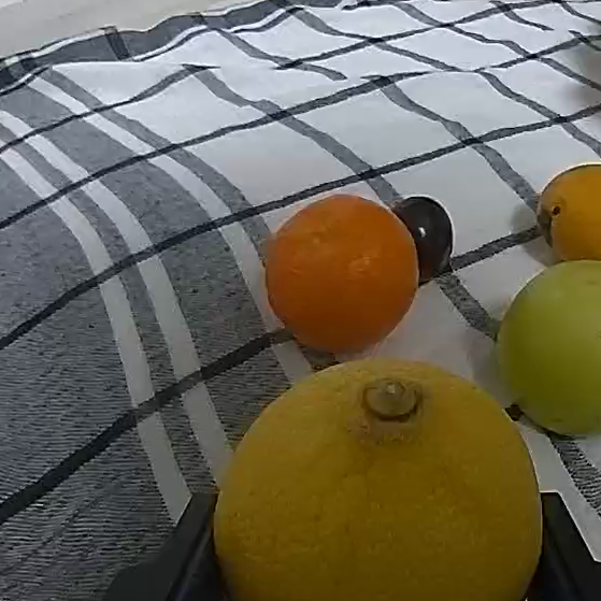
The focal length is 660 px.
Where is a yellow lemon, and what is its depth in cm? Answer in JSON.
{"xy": [378, 517], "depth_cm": 8.3}
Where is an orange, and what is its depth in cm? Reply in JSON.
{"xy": [342, 265], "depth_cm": 18.3}
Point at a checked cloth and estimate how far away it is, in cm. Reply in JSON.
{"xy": [49, 342], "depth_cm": 20.2}
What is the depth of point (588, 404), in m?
0.164
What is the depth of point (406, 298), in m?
0.195
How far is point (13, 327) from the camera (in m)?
0.206
